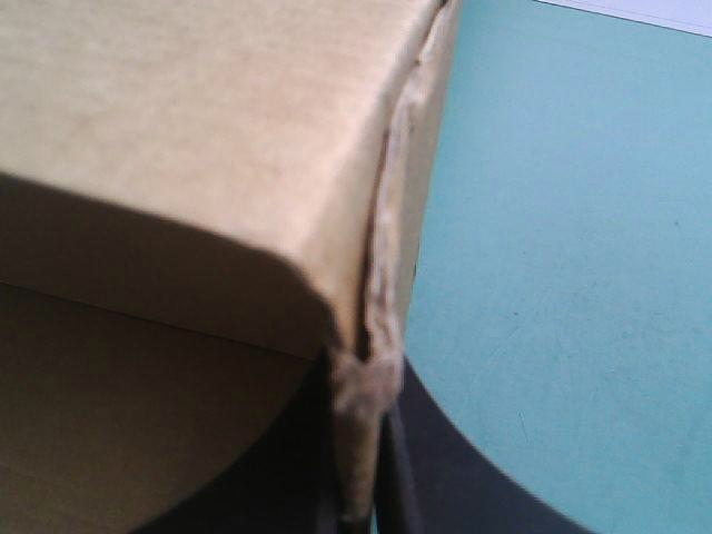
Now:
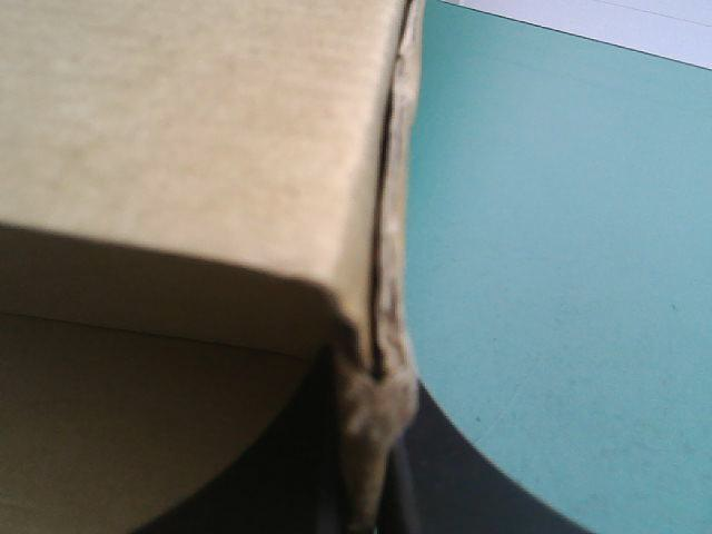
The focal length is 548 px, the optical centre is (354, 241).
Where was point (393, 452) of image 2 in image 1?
on the gripper
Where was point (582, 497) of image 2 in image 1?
[620, 389]
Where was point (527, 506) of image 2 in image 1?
on the gripper
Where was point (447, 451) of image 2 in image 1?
on the gripper
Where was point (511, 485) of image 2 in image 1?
on the gripper
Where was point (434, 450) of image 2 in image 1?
on the gripper
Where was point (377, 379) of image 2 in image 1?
on the gripper
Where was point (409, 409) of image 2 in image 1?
on the gripper
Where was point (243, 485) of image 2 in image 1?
on the gripper
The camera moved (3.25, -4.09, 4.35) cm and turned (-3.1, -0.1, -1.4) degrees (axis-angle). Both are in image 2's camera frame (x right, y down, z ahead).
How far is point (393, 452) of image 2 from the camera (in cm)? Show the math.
Same point in image 1: it moves with the camera, so can't triangulate
Depth by eye ≈ 8.0 cm
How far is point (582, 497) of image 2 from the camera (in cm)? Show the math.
Same point in image 1: (620, 389)
Lens distortion: small
With the camera's turn undone = (620, 389) rotated by (3.1, 0.1, 1.4) degrees = (614, 364)
Parallax in y = 364 - 497 = -133 px
Pixels from centre = 364 - 241 = 123 px
Depth = (focal length * move down - pixels from centre * move ahead) / parallax = (548 * (-4.09) - 123 * 4.35) / (-133) = (-2241.32 - 535.05) / (-133) = -2776.37 / (-133) = 20.9 cm
